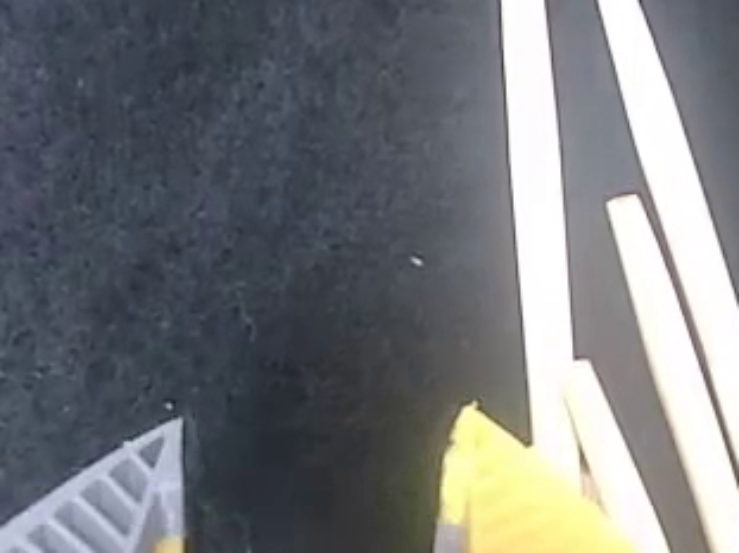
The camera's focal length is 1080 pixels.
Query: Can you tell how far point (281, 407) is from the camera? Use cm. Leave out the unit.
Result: 13.3
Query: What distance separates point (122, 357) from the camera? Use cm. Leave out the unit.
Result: 13.1
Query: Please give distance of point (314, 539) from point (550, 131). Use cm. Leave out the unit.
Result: 5.8
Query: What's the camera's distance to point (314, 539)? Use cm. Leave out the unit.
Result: 13.5
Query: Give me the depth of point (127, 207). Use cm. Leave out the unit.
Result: 12.8
